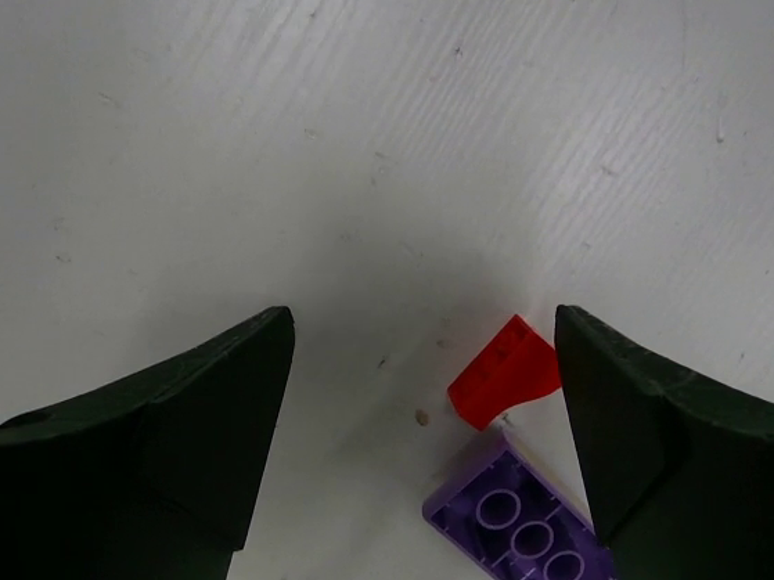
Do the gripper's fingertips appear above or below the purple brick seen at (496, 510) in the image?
above
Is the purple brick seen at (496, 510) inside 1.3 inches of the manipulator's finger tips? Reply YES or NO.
NO
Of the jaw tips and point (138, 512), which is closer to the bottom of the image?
point (138, 512)
